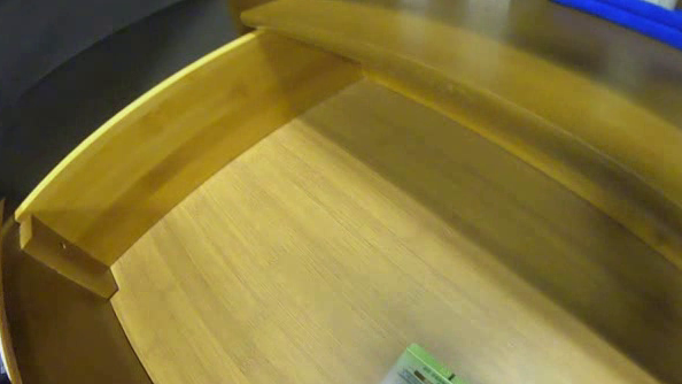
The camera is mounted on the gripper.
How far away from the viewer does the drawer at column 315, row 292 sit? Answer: About 20.7 centimetres.
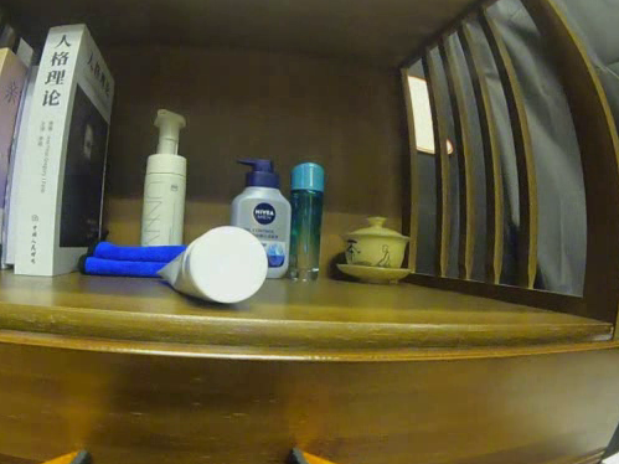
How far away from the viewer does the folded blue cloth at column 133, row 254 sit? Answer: About 31.8 centimetres.
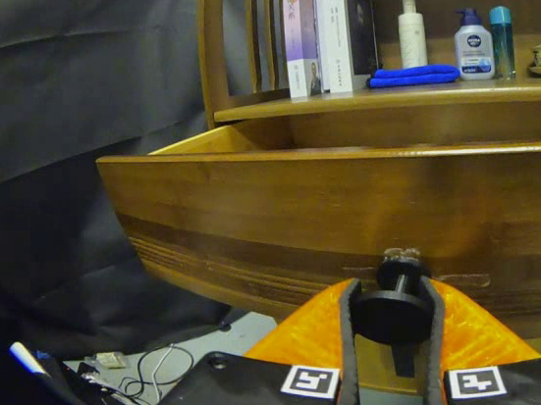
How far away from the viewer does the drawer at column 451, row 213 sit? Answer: About 13.4 centimetres.
